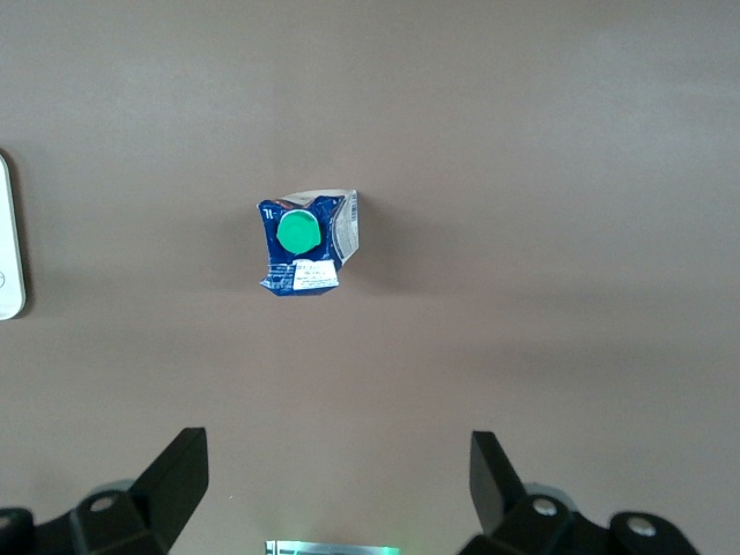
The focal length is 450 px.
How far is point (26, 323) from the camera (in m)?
0.584
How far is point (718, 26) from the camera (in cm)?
47.9
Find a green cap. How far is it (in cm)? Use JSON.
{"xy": [298, 234], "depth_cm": 34.4}
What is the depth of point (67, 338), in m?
0.587
